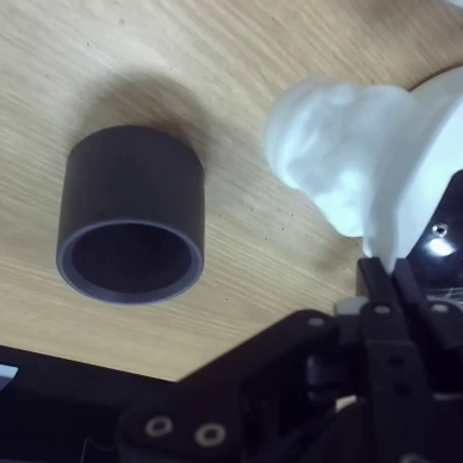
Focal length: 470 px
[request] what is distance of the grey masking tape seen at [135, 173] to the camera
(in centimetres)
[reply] 28.1 centimetres
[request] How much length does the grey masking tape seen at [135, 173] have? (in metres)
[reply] 0.118 metres
